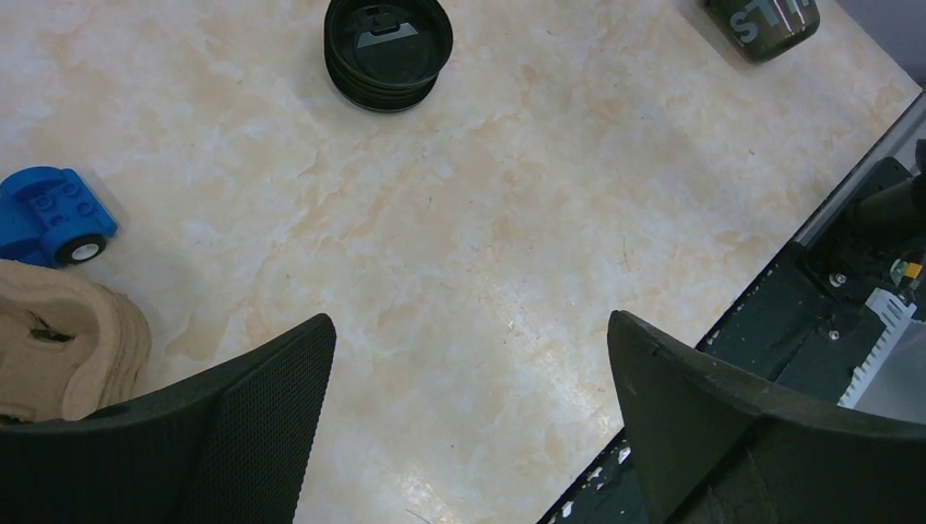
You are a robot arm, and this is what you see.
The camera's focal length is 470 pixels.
(1) Is the black lid at 387,35 sitting left or right of the fingertips?
Solution: left
(2) side-to-side offset of the blue toy car at 59,226 from fingertips
[inches] No need to be exact.
Solution: 10 left
(3) What is the projected distance from the fingertips to the blue toy car at 59,226 along the approach direction? [inches] No need to be exact. Just the number.
Solution: 5
(4) I need the approach-axis distance from the fingertips to the black lid at 387,35. [inches] No need to be exact. Just the number.
Solution: 11
